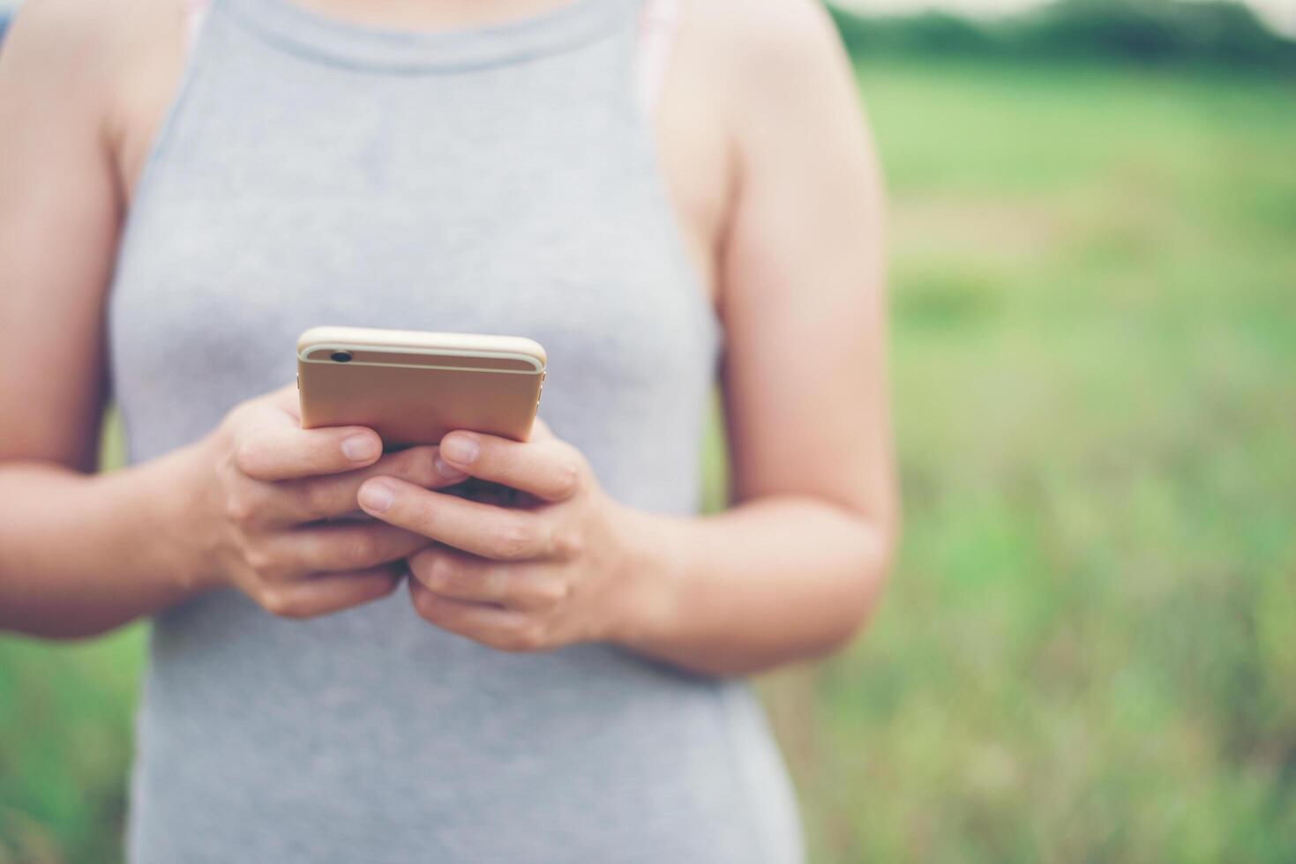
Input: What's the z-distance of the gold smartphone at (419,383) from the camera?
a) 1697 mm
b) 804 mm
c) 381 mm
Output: c)
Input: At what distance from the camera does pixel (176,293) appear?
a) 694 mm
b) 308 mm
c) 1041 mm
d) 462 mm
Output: d)
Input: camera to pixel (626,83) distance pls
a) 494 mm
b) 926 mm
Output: a)
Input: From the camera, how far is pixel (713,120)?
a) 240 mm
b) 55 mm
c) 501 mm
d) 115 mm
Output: c)
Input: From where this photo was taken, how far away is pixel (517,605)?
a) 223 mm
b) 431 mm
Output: b)
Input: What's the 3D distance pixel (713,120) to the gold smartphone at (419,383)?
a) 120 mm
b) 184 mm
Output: b)
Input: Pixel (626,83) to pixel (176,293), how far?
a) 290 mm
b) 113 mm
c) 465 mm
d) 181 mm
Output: d)
